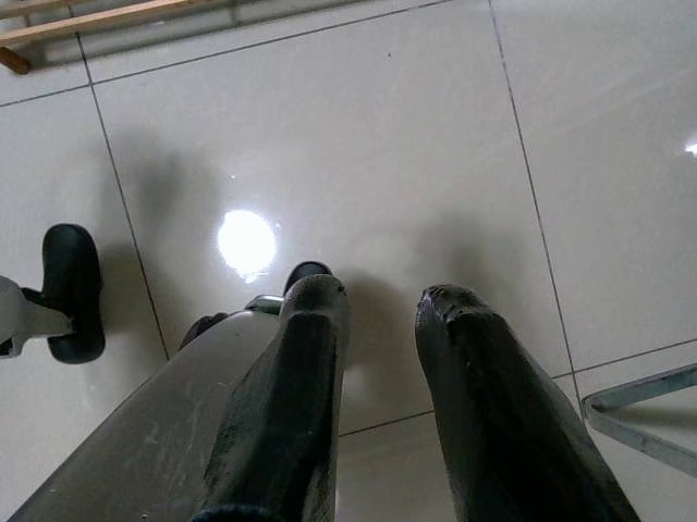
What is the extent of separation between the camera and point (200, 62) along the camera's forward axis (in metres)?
0.611

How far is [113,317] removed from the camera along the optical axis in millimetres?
623

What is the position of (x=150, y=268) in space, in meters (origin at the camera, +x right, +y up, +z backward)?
(-0.280, -0.018, -0.623)

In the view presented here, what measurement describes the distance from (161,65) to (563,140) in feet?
1.898

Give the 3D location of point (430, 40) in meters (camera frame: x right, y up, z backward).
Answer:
(0.116, 0.302, -0.617)

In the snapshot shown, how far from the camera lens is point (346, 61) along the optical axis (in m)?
0.616

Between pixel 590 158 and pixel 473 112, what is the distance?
0.184 m

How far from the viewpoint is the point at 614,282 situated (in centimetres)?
64.3

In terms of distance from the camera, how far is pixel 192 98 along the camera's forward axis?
614mm

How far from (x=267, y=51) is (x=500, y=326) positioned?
24.87 inches

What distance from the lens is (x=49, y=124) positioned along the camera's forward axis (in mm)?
611

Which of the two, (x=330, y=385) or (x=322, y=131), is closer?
(x=330, y=385)

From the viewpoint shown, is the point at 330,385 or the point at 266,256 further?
the point at 266,256

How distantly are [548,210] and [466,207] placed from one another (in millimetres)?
120

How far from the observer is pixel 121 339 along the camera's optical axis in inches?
24.54

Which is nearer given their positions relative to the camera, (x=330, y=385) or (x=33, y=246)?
(x=330, y=385)

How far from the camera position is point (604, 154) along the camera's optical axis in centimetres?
63.3

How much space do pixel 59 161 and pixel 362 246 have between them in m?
0.442

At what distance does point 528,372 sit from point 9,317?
1.738ft

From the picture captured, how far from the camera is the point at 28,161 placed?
61.4 centimetres

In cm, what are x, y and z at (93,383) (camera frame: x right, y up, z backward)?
(-36.3, -18.3, -62.3)
